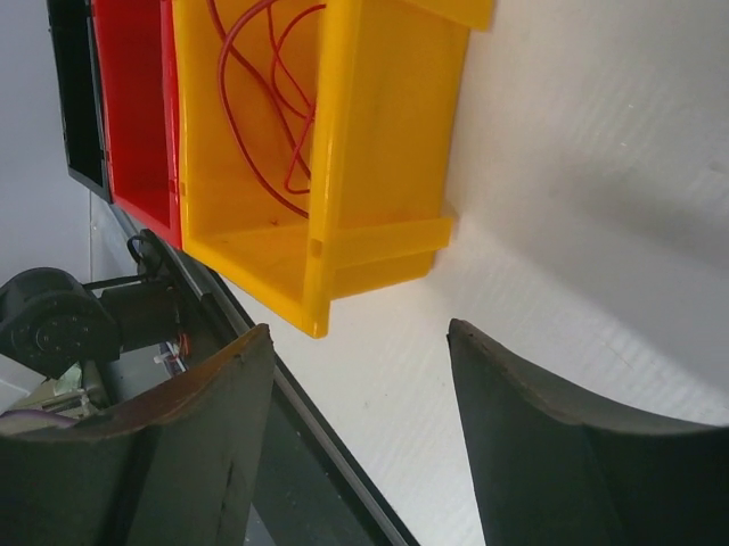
camera to point [594, 333] distance pls -> 167 millimetres
How far does the camera sit from point [531, 422]? -> 78 millimetres
closer to camera: point [701, 91] or point [203, 353]? -> point [701, 91]
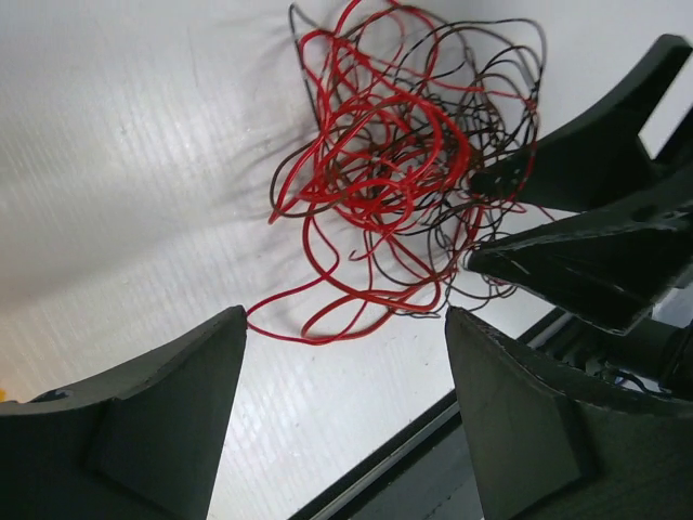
camera to point [427, 388] distance pls -> 329 millimetres
How far does the camera sit from point [403, 163]? -> 258 millimetres
closer to camera: point [305, 297] or point [538, 98]? -> point [305, 297]
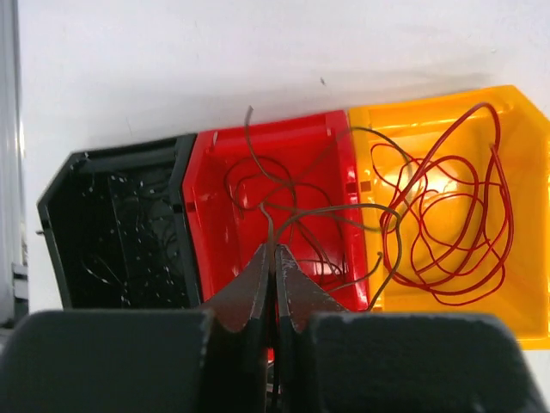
camera to point [190, 266] distance pls -> 241 millimetres
How far does the camera sit from point [364, 157]? -> 214 millimetres
closer to camera: point [2, 154] or point [406, 274]? -> point [406, 274]
